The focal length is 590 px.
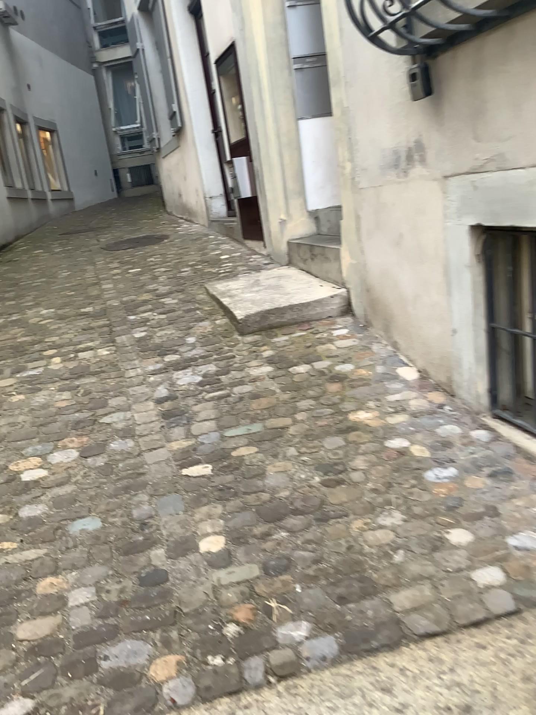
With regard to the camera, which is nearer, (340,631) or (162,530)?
(340,631)

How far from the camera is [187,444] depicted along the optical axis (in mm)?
2324

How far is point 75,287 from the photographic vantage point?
4.75 metres

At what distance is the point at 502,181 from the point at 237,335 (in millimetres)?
1705

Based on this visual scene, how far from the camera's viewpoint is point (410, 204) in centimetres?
250

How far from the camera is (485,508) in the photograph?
1819mm

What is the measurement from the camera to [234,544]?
5.84 ft

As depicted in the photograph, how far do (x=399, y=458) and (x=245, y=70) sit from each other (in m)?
3.42

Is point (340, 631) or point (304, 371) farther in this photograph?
point (304, 371)

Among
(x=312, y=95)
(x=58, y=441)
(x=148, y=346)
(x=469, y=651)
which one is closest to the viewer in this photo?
(x=469, y=651)

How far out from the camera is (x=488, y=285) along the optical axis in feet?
7.19

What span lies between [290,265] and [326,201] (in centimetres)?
57

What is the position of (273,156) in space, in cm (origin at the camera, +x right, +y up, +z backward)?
(5, 139, -427)

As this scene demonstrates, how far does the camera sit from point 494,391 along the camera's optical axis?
7.69ft

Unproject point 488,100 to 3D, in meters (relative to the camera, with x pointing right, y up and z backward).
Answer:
(0.71, 0.79, -1.89)

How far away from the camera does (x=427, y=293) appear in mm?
2510

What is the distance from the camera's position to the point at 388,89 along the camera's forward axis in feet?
8.20

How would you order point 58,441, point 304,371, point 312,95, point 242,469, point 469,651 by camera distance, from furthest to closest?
point 312,95 → point 304,371 → point 58,441 → point 242,469 → point 469,651

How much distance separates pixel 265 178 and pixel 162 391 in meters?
2.28

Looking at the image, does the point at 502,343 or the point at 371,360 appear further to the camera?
the point at 371,360

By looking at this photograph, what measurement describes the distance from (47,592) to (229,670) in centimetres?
61

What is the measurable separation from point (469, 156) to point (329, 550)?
1.39 metres

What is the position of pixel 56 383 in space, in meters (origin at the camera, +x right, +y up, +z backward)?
(-1.04, -0.16, -2.93)
